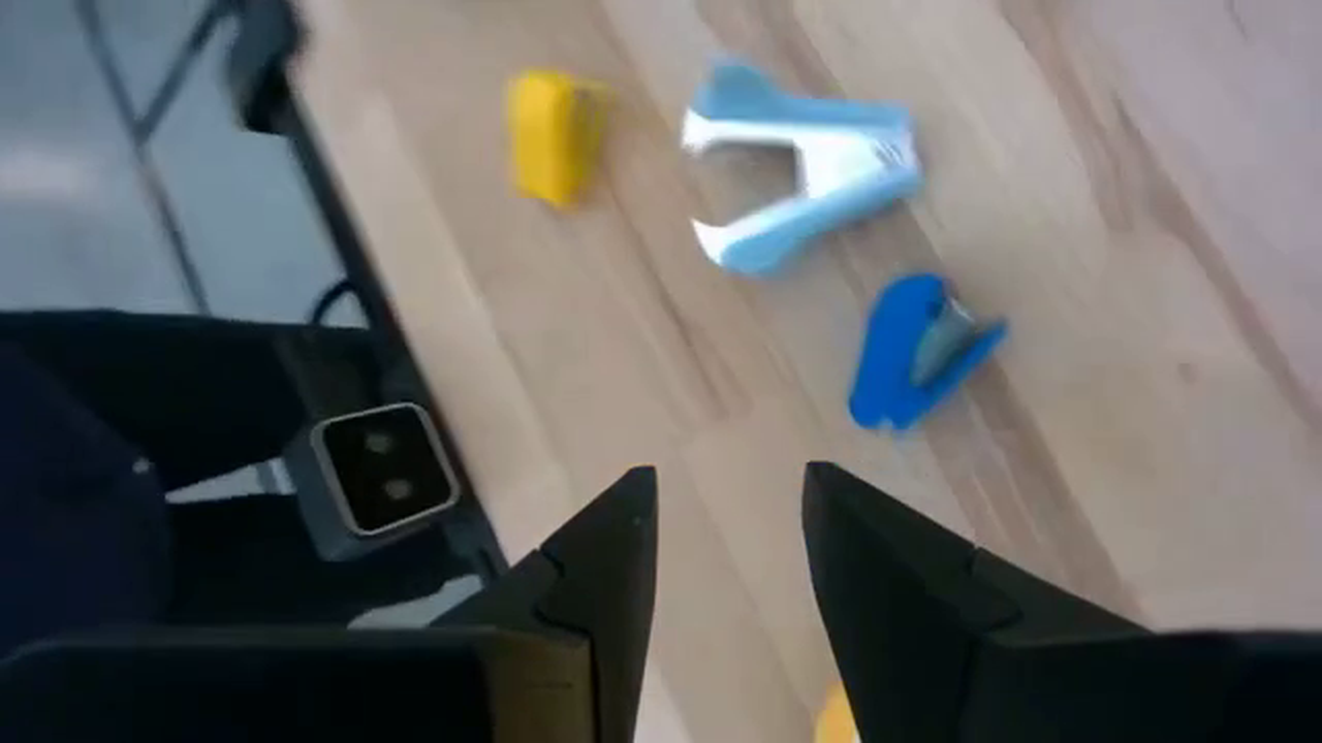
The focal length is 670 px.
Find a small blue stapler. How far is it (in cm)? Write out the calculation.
Position in the image: (930, 343)
Edges: (866, 426), (953, 300)
Apparent size = √((953 - 866)² + (426 - 300)²) = 153 px
True size ≈ 3.6 cm
Depth = focal length × true size / apparent size = 670 × 3.6 / 153 = 15.8 cm
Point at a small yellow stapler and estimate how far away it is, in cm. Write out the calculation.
Position in the image: (558, 104)
Edges: (556, 73), (556, 205)
Apparent size = 205 - 73 = 132 px
True size ≈ 3.8 cm
Depth = focal length × true size / apparent size = 670 × 3.8 / 132 = 19.3 cm
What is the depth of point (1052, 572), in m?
0.16
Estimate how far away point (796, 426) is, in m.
0.19
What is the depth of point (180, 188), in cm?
194.2
